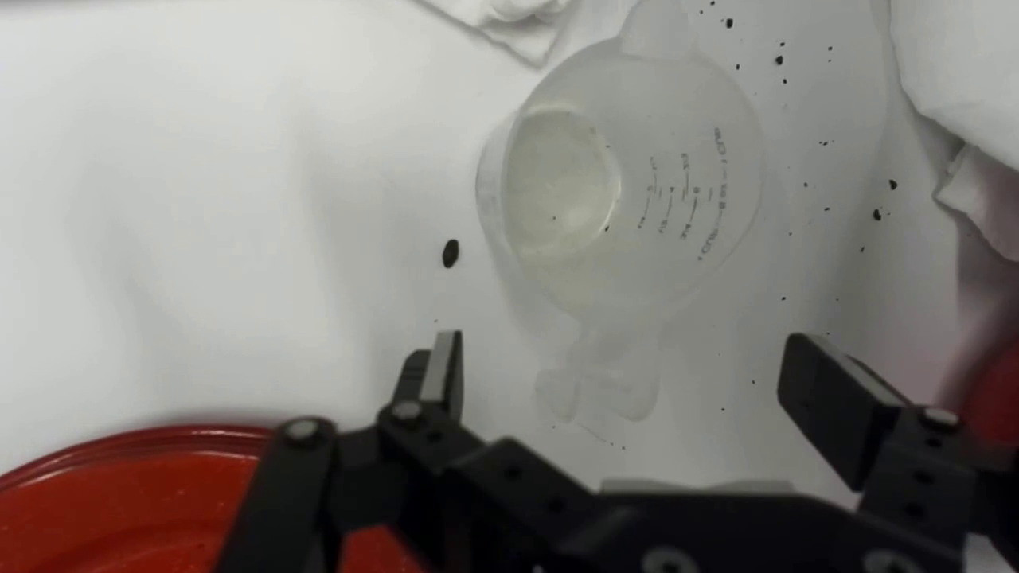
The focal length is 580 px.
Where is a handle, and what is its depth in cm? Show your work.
Position in the image: (656, 37)
Edge pixels: (622, 29), (692, 29)
Span in pixels = 692 - 622 = 70 px
Physical span ~ 3.1 cm
Depth = focal length * physical span / span in pixels = 580 * 3.1 / 70 = 25.7 cm
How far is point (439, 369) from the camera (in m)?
0.135
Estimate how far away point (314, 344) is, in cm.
24.1
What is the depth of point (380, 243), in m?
0.239
